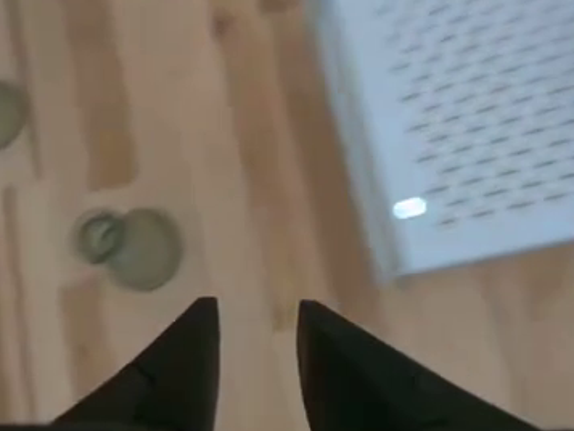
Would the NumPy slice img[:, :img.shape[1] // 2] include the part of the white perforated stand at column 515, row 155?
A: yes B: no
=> B
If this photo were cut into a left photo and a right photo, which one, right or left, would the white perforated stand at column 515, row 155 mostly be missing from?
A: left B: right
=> A
